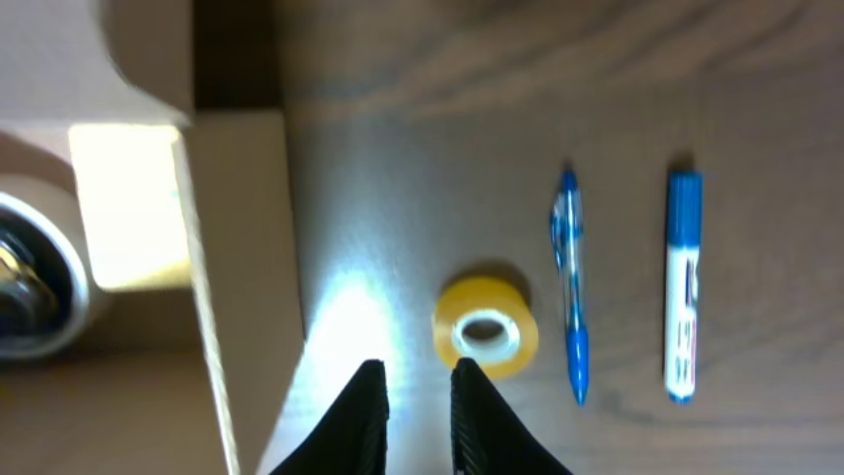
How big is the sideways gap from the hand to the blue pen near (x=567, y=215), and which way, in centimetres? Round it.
8 centimetres right

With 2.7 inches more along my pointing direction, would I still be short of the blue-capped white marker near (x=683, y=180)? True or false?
true

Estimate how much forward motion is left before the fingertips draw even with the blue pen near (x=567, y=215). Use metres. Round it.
0.13 metres

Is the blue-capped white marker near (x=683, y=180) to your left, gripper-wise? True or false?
false

